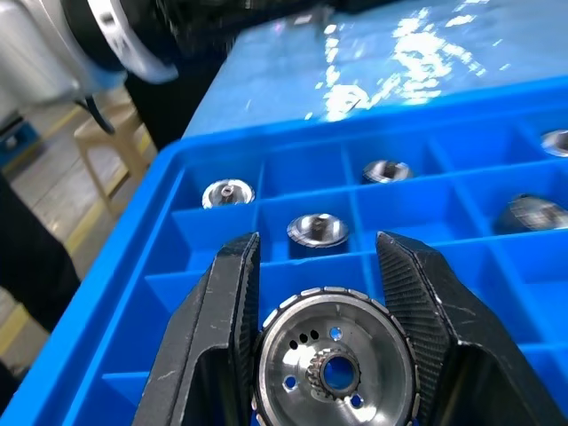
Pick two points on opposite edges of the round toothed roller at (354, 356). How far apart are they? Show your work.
True size ≈ 3.3 cm
Edges: (256, 356), (413, 356)
Apparent size = 413 - 256 = 157 px
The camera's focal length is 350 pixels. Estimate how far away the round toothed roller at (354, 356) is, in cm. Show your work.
Depth = focal length · true size / apparent size = 350 · 3.3 / 157 = 7.4 cm
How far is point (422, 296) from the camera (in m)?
0.070
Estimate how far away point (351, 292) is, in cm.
8.3
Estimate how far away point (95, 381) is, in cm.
12.7
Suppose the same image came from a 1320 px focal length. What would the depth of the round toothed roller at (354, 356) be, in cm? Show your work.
Depth = focal length · true size / apparent size = 1320 · 3.3 / 157 = 27.7 cm
